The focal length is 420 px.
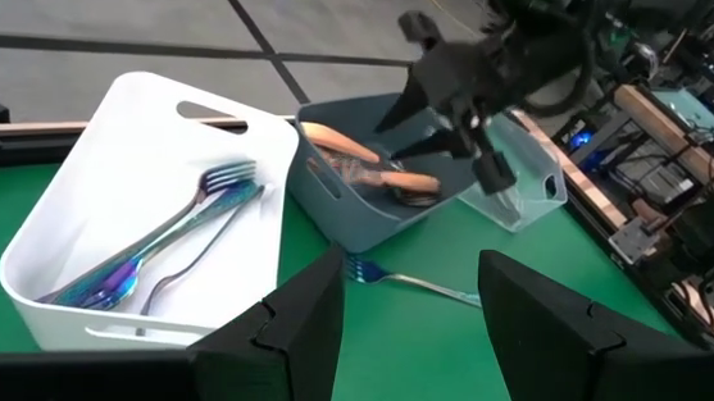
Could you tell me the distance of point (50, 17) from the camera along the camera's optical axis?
1.636 m

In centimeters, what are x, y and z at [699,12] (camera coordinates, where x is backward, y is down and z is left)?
(-28.4, -13.6, -24.6)

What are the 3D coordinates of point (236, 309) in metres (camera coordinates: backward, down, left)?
(-0.308, 0.080, 0.088)

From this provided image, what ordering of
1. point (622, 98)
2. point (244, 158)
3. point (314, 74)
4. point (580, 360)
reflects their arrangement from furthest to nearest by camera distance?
point (314, 74), point (622, 98), point (244, 158), point (580, 360)

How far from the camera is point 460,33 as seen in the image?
12.431 ft

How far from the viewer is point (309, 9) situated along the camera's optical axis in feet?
8.945

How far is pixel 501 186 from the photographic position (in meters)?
0.333

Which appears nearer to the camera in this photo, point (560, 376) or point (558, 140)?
point (560, 376)

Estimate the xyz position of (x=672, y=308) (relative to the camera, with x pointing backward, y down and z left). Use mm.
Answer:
(-602, 163, -476)

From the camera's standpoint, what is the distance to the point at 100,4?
5.964ft

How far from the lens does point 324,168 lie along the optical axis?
1.164 ft

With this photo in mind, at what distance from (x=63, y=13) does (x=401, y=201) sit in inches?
73.70

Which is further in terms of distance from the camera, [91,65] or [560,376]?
[91,65]

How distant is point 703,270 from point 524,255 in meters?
0.279

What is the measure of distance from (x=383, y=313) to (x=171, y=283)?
0.181m

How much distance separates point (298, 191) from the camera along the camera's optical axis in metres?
0.386

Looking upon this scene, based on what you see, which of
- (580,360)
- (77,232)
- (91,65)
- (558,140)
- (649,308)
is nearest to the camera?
(580,360)

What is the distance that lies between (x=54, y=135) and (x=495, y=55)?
1.158ft

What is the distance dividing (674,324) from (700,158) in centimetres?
135.2

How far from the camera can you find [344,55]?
8.283 feet

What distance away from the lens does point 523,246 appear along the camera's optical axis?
0.555 m

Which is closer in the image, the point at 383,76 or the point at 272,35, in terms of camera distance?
the point at 272,35
